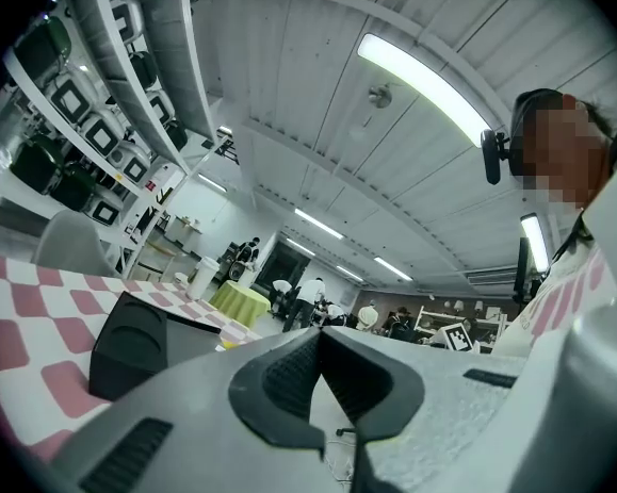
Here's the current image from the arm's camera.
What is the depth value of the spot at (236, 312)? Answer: The spot at (236, 312) sits about 1.64 m away.
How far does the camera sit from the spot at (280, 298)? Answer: I'd say 4.90 m.
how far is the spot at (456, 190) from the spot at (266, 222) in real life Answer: It comes to 4.81 m.
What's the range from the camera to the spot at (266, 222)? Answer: It's 5.09 m away.
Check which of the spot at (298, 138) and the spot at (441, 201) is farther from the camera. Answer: The spot at (298, 138).
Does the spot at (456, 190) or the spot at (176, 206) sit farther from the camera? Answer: The spot at (176, 206), by depth.
